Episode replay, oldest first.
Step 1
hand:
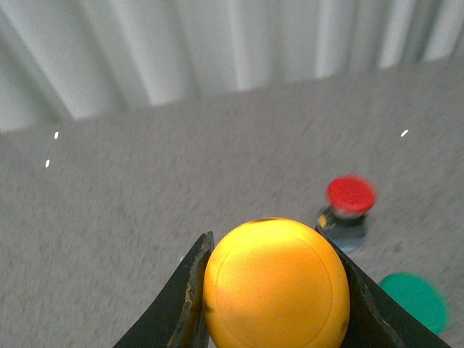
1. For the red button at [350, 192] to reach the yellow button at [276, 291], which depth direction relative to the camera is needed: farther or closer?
closer
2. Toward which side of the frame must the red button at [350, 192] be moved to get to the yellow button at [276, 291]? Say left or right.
left
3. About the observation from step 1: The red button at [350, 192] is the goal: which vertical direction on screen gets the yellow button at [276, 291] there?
up
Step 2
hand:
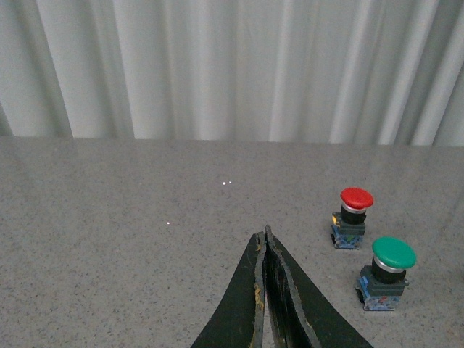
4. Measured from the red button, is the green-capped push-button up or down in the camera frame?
down
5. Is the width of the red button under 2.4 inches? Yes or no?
yes
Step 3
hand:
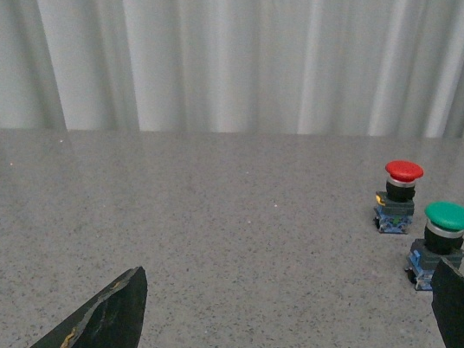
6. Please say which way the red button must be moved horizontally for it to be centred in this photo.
left
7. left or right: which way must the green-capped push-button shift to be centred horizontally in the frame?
left
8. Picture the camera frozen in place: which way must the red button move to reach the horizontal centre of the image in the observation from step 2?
left
